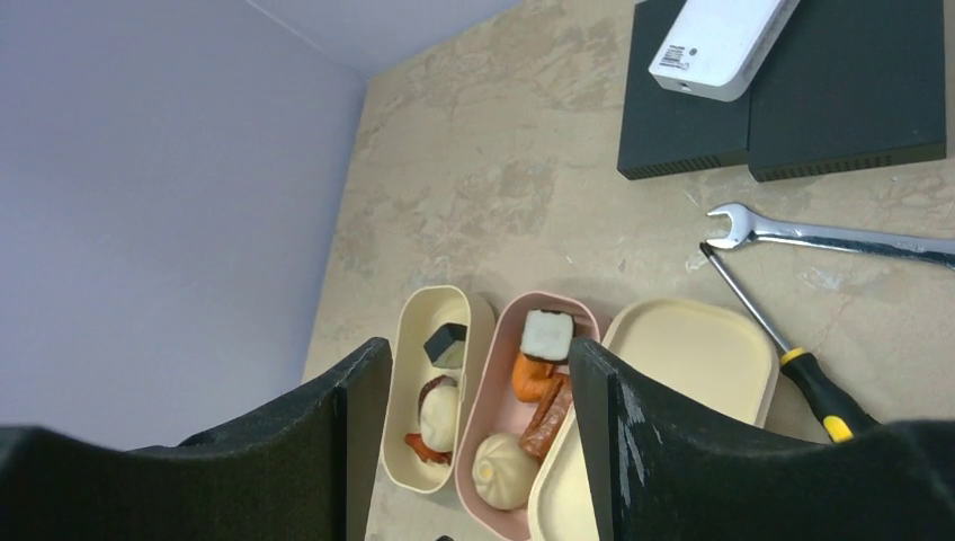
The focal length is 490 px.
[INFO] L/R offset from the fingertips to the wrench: Right by 19 centimeters.
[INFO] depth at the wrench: 34 centimeters.
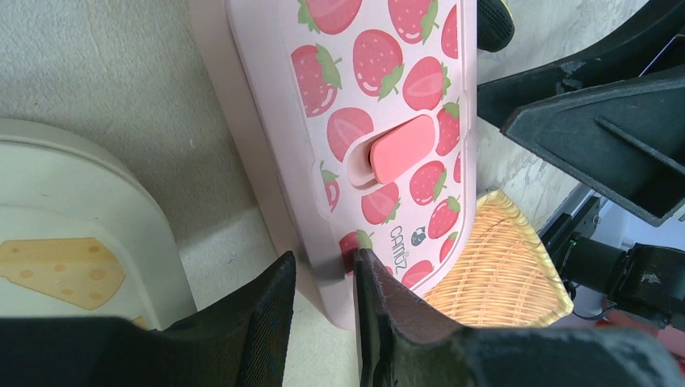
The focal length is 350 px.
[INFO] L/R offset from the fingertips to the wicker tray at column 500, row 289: Right by 16 centimeters.
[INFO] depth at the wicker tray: 34 centimeters.
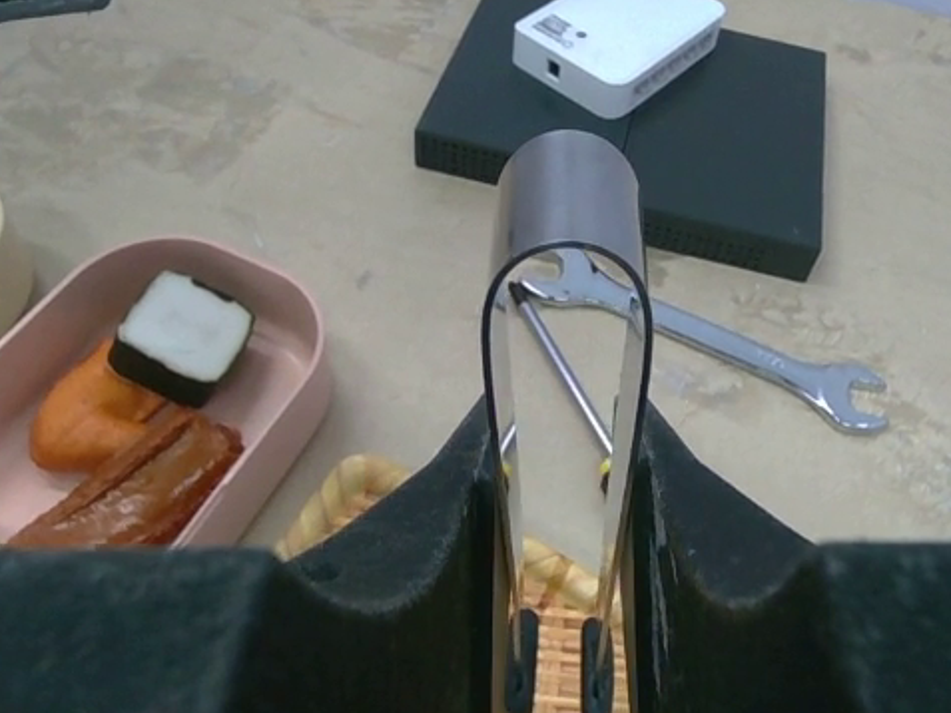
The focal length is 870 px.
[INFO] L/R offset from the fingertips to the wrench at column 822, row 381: Right by 11 centimeters.
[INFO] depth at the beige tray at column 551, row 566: 28 centimeters.
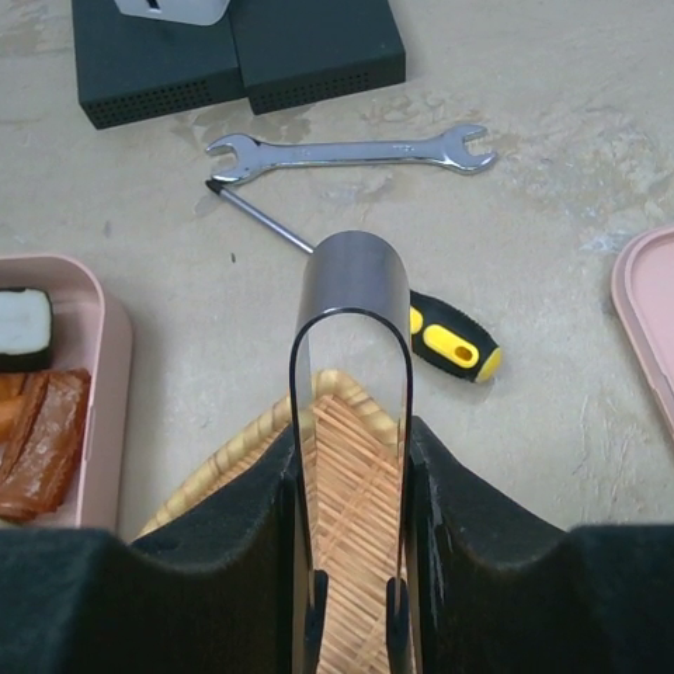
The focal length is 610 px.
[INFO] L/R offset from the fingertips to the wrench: Right by 5 centimeters.
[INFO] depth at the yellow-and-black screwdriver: 30 centimeters.
